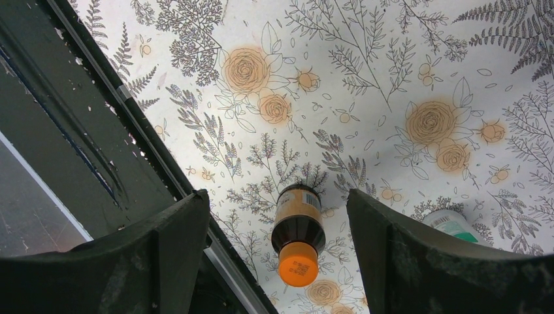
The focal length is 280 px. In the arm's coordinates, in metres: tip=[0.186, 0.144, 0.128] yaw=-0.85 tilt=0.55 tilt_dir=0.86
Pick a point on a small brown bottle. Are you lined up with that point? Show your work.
Small brown bottle: at (296, 235)
Going straight down, the gripper lands at: (290, 136)
Offset right in the image ≈ 0.009 m
Offset up in the image ≈ -0.057 m
Image right, in the arm's axes = (cos(yaw), sin(yaw)) = (cos(-0.85), sin(-0.85)) = (0.660, -0.751)
Image up, in the arm's axes = (-sin(yaw), cos(yaw)) = (0.751, 0.660)
Move = offset right × image right + offset up × image up = 0.009 × (0.660, -0.751) + (-0.057) × (0.751, 0.660) = (-0.037, -0.044) m
Target = tip + move = (0.186, 0.144) + (-0.037, -0.044) = (0.149, 0.100) m
Distance to move = √((-0.037)² + (-0.044)²) = 0.057 m
Lined up (within 0.02 m)? 0.057 ≥ 0.02, so no
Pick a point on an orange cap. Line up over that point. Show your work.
Orange cap: at (298, 254)
Going straight down, the gripper lands at: (290, 136)
Offset right in the image ≈ 0.011 m
Offset up in the image ≈ -0.062 m
Image right, in the arm's axes = (cos(yaw), sin(yaw)) = (cos(-0.85), sin(-0.85)) = (0.660, -0.751)
Image up, in the arm's axes = (-sin(yaw), cos(yaw)) = (0.751, 0.660)
Move = offset right × image right + offset up × image up = 0.011 × (0.660, -0.751) + (-0.062) × (0.751, 0.660) = (-0.039, -0.049) m
Target = tip + move = (0.186, 0.144) + (-0.039, -0.049) = (0.147, 0.095) m
Distance to move = √((-0.039)² + (-0.049)²) = 0.063 m
Lined up before the move (within 0.02 m)? 0.063 ≥ 0.02, so no
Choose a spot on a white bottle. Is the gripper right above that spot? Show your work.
White bottle: at (445, 220)
Going straight down, the gripper lands at: (290, 136)
Offset right in the image ≈ 0.147 m
Offset up in the image ≈ -0.076 m
Image right, in the arm's axes = (cos(yaw), sin(yaw)) = (cos(-0.85), sin(-0.85)) = (0.660, -0.751)
Image up, in the arm's axes = (-sin(yaw), cos(yaw)) = (0.751, 0.660)
Move = offset right × image right + offset up × image up = 0.147 × (0.660, -0.751) + (-0.076) × (0.751, 0.660) = (0.040, -0.161) m
Target = tip + move = (0.186, 0.144) + (0.040, -0.161) = (0.226, -0.017) m
Distance to move = √(0.040² + (-0.161)²) = 0.166 m
Lined up (within 0.02 m)? 0.166 ≥ 0.02, so no
